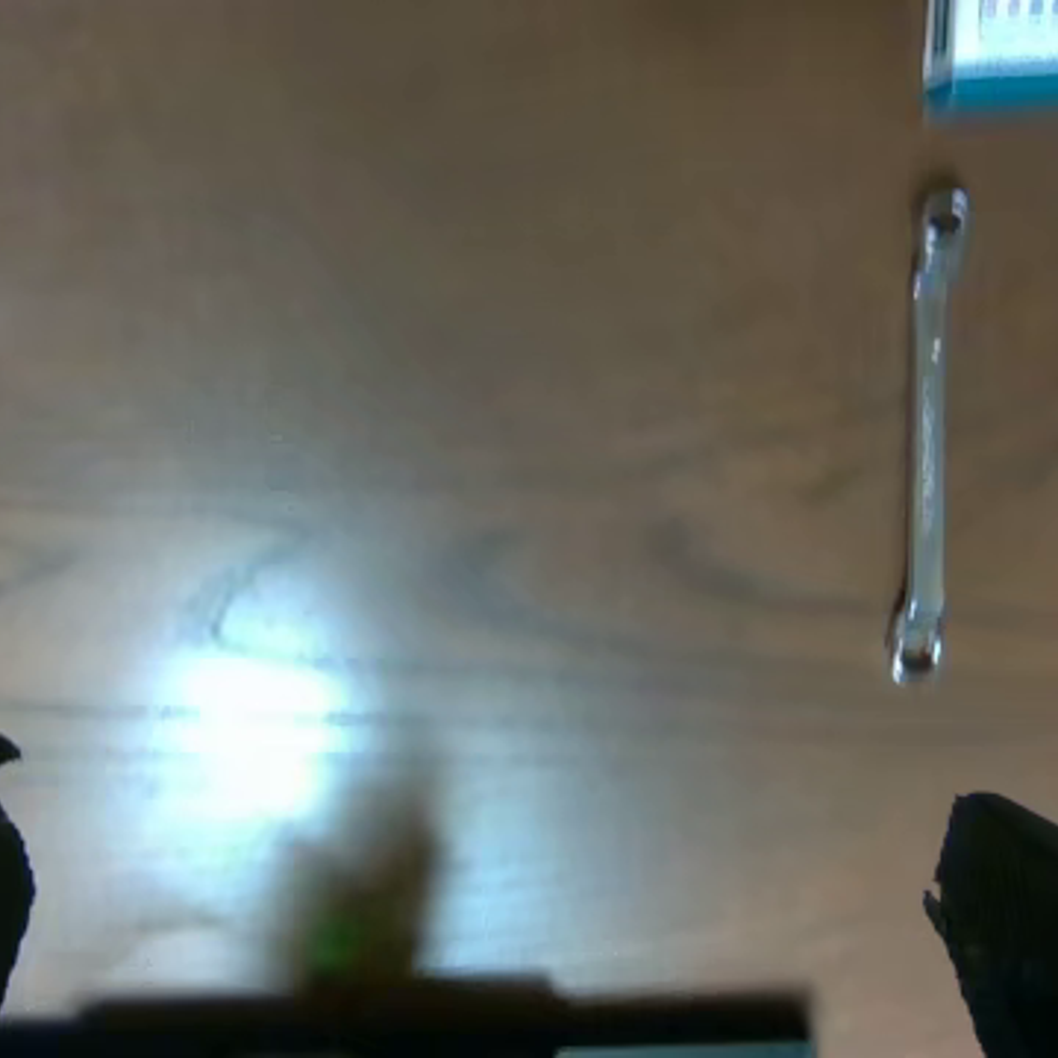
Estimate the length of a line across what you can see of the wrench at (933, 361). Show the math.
Physical size ~ 16.9 cm
Edge pixels: (914, 680), (944, 188)
Size in the image = sqrt((944 - 914)**2 + (680 - 188)**2) = 493 px
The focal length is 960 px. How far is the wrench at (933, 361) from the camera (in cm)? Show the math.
Depth = focal length * physical size / size in the image = 960 * 16.9 / 493 = 32.9 cm
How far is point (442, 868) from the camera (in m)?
0.372
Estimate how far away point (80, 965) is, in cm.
38.8
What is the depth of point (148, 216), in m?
0.317
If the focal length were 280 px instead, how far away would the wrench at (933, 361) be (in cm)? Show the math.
Depth = focal length * physical size / size in the image = 280 * 16.9 / 493 = 9.6 cm
